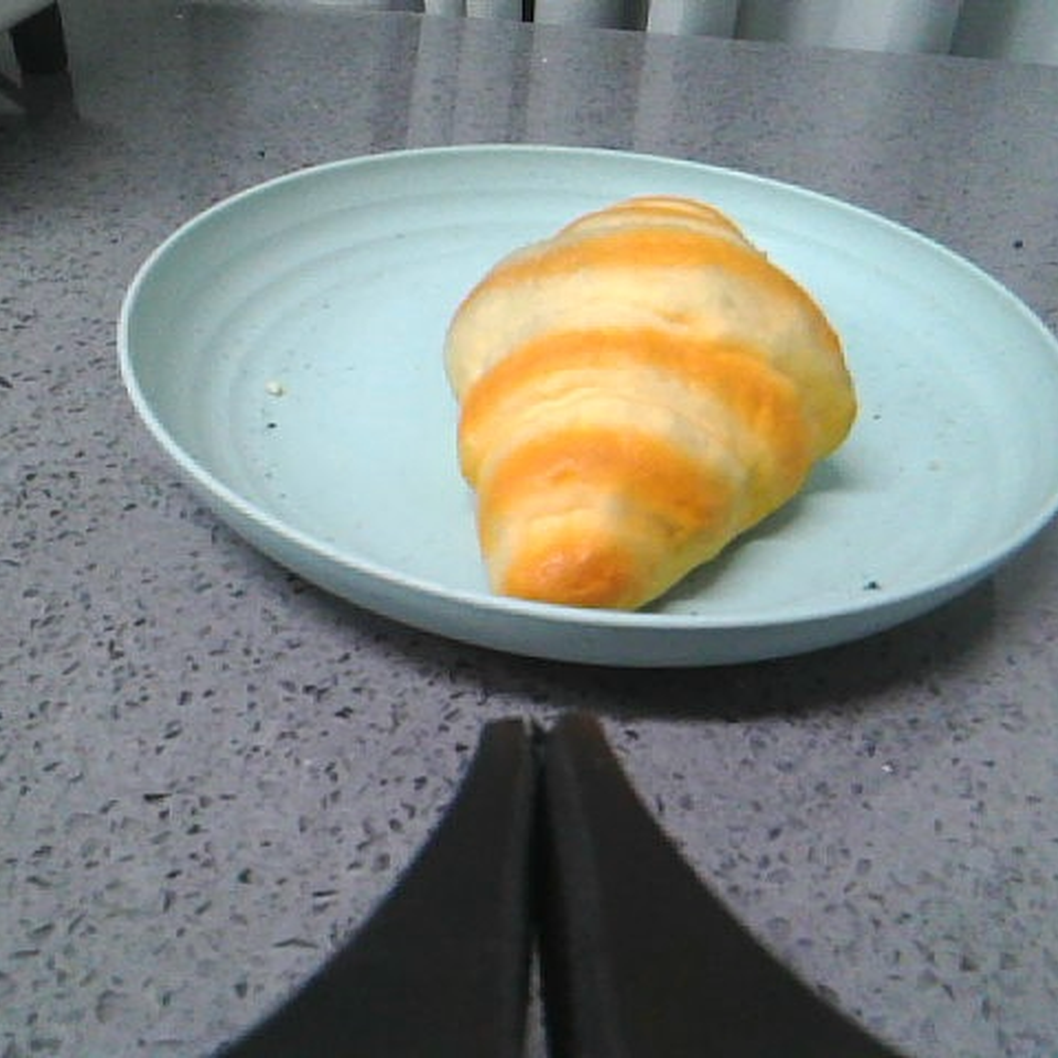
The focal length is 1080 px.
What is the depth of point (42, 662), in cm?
18.1
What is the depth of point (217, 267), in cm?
25.8
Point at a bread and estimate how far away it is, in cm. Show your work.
Pixel: (651, 380)
Edge pixels: (479, 499), (789, 281)
Size in pixels = sqrt((789 - 479)^2 + (499 - 281)^2) = 379 px
Physical size: about 7.4 cm
Distance from the camera = focal length * physical size / size in pixels = 1080 * 7.4 / 379 = 21.1 cm
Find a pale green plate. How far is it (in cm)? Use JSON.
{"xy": [285, 320], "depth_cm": 26.9}
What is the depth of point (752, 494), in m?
0.204
